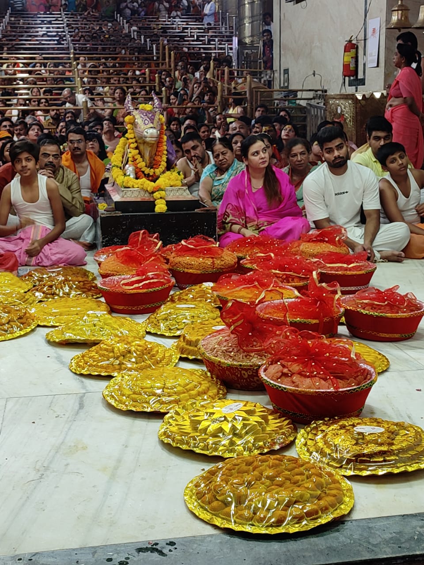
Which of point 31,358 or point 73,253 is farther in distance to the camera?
point 73,253

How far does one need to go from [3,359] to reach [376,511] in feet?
5.69

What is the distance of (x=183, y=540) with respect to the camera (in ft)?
5.13

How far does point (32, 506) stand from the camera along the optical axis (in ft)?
5.68

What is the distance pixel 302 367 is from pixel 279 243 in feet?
6.78

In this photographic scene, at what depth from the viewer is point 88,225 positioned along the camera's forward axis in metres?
5.08

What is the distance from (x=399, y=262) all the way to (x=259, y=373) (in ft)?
8.45

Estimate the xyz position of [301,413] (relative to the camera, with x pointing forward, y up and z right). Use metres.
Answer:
(2.08, -0.41, 0.28)

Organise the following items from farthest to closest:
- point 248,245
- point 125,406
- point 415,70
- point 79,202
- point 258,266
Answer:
point 415,70 → point 79,202 → point 248,245 → point 258,266 → point 125,406

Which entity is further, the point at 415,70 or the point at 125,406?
the point at 415,70

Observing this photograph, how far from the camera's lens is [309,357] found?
2.13 meters

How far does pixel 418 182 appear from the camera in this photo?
16.0 feet

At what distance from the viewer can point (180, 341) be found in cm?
279

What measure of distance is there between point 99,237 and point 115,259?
1412 mm

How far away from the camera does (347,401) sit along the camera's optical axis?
6.65 feet

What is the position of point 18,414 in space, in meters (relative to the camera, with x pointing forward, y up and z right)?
(2.29, -0.45, -0.66)

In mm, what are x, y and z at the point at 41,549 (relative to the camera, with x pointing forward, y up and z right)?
(1557, -619, -394)

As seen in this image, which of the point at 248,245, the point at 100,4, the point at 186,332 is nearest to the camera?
the point at 186,332

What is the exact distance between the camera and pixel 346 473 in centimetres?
180

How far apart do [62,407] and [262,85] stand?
35.4 feet

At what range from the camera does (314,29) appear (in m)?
11.9

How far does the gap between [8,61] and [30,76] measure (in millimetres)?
1604

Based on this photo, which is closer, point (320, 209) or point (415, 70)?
point (320, 209)
